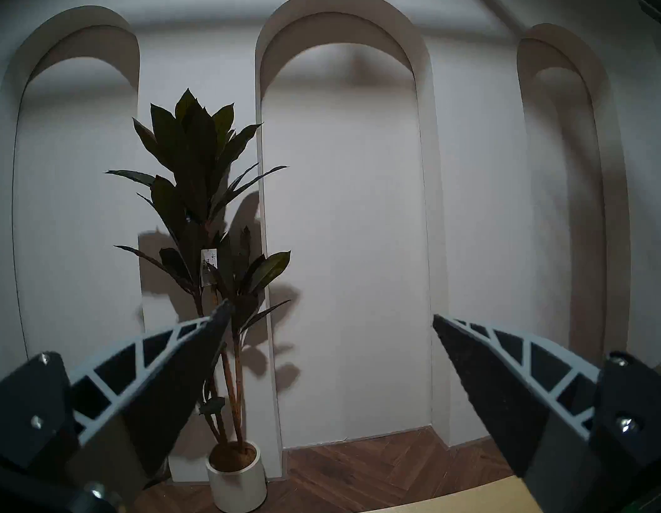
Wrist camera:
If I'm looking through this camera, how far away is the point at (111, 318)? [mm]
1325 millimetres from the camera.
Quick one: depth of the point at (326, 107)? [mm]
Roughly 1399 millimetres from the viewpoint.
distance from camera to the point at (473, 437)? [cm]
Somewhere near 139.8 centimetres.
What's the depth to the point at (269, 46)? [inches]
About 52.8 inches from the camera.
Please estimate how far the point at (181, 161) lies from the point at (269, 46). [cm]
I get 89.3 centimetres.
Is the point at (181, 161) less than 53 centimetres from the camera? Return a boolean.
false
